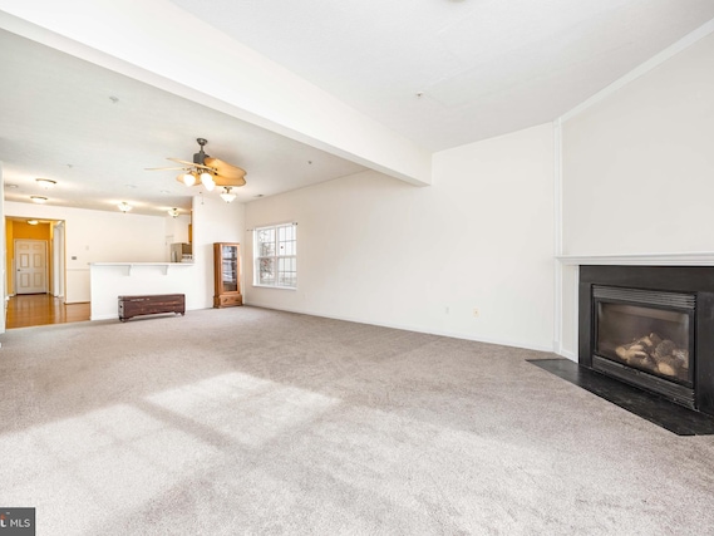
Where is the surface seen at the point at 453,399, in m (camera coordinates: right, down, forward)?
(0.76, 1.05, 2.47)

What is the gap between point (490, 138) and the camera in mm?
4149

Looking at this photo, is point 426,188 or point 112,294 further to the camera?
point 112,294

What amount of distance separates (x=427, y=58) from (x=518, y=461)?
291 cm

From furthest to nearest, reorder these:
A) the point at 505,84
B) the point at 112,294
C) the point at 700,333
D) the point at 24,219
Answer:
the point at 24,219, the point at 112,294, the point at 505,84, the point at 700,333

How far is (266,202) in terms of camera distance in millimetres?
7649

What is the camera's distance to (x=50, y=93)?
9.50 ft

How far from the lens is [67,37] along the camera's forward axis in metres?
1.58

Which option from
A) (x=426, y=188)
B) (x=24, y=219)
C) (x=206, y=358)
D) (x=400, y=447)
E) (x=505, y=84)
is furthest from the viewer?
(x=24, y=219)

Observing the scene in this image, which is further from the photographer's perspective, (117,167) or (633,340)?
(117,167)

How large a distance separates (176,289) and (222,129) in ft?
16.0

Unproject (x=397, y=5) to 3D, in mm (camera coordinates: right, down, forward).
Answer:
(260, -1718, 2035)

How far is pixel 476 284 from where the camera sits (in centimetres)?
431

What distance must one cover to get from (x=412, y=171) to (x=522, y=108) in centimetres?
141

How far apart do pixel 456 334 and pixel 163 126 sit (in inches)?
183

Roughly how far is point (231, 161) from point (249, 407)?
399 centimetres

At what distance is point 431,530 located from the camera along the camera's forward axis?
4.10ft

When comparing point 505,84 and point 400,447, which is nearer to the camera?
point 400,447

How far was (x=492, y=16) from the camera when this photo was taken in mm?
2129

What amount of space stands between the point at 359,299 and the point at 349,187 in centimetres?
213

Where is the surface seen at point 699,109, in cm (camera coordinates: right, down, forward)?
(257, -119, 238)

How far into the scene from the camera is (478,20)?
216cm

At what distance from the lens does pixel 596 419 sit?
7.16 ft
